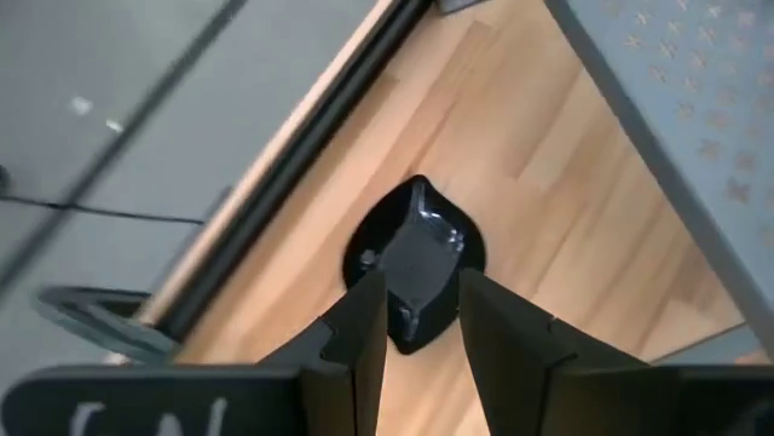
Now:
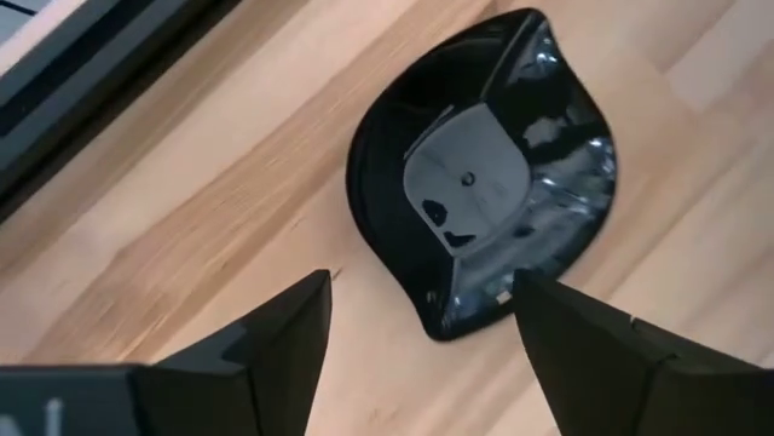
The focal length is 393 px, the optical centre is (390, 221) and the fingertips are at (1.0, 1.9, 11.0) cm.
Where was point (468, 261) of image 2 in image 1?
[419, 313]
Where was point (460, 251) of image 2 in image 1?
[414, 308]
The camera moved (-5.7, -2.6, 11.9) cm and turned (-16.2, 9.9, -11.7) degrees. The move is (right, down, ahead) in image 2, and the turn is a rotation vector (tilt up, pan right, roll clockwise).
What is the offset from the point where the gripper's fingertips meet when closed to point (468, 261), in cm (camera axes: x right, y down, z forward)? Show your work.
Match in image 1: (419, 313)
Lens distortion: small
Without the rotation = (419, 313) rotated by (16.2, -9.9, 11.7) degrees = (343, 198)
Shift in x = 343 - 468 = -125 px
Pixels from centre = 343 - 390 = -47 px
Depth = (focal length * move right - pixels from centre * move ahead) / shift = (393 * (-5.7) - (-47) * 11.9) / (-125) = (-2240.1 - (-559.3)) / (-125) = -1680.8 / (-125) = 13.4 cm
Right of the camera = (x - centre x) * depth / focal length = (468 - 390) * 13.4 / 393 = 2.7 cm
Down from the camera = (y - centre y) * depth / focal length = (261 - 221) * 13.4 / 393 = 1.4 cm
Offset = (right, down, depth) - fingertips = (2.7, 1.4, 13.4) - (1.0, 1.9, 11.0) = (1.7, -0.5, 2.4) cm
Would the fingertips close on that exact spot? no
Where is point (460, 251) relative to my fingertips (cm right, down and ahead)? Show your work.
Match in image 1: (414, 308)
Lens distortion: small
Without the rotation = (414, 308) rotated by (16.2, -9.9, 11.7) degrees = (339, 192)
Shift in x = 339 - 460 = -121 px
Pixels from centre = 339 - 390 = -51 px
Depth = (focal length * move right - pixels from centre * move ahead) / shift = (393 * (-5.7) - (-51) * 11.9) / (-121) = (-2240.1 - (-606.9)) / (-121) = -1633.2 / (-121) = 13.5 cm
Right of the camera = (x - centre x) * depth / focal length = (460 - 390) * 13.5 / 393 = 2.4 cm
Down from the camera = (y - centre y) * depth / focal length = (251 - 221) * 13.5 / 393 = 1.0 cm
Offset = (right, down, depth) - fingertips = (2.4, 1.0, 13.5) - (1.0, 1.9, 11.0) = (1.4, -0.9, 2.5) cm
Would the fingertips close on that exact spot? no
